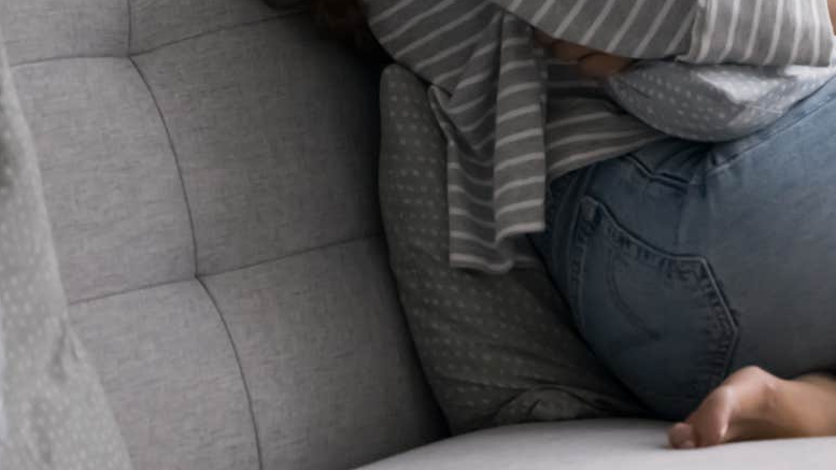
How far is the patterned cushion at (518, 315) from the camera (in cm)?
313.0
